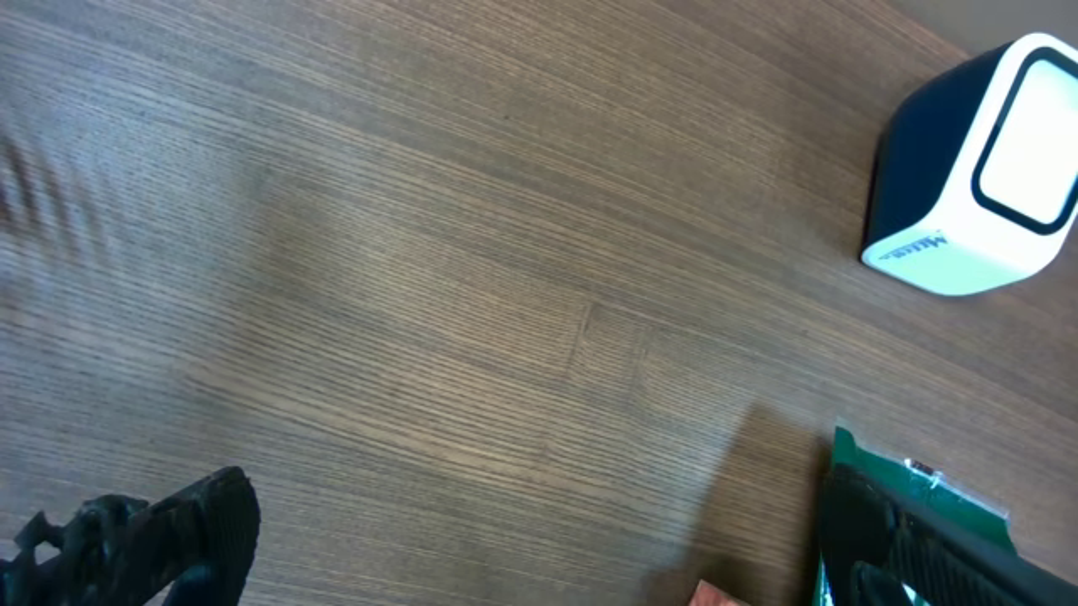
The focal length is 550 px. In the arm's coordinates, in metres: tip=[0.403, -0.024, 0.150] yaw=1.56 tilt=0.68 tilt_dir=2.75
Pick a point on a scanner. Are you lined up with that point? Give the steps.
Scanner: at (987, 169)
Going straight down, the gripper lands at: (433, 435)
Gap right in the image ≈ 0.272 m
Gap up in the image ≈ 0.137 m
Image right, in the arm's axes = (cos(yaw), sin(yaw)) = (cos(1.56), sin(1.56)) = (0.011, 1.000)
Image up, in the arm's axes = (-sin(yaw), cos(yaw)) = (-1.000, 0.011)
Move = gap right × image right + gap up × image up = 0.272 × (0.011, 1.000) + 0.137 × (-1.000, 0.011) = (-0.134, 0.274) m
Goal = tip + move = (0.403, -0.024) + (-0.134, 0.274) = (0.269, 0.250) m
Length of the move = √((-0.134)² + 0.274²) = 0.305 m
Lined up (within 0.02 m)? 0.305 ≥ 0.02, so no
